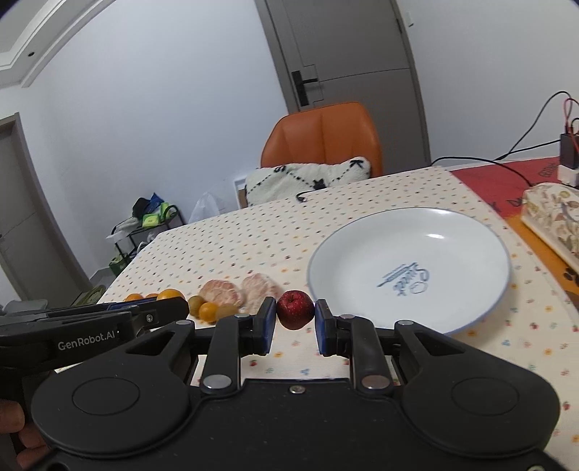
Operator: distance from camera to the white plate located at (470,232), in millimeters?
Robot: about 256mm
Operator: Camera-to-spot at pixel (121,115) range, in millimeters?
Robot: about 1562mm
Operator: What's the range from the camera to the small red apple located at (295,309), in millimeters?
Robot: about 131mm
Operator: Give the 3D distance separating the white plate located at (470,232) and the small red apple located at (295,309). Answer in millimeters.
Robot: about 234mm
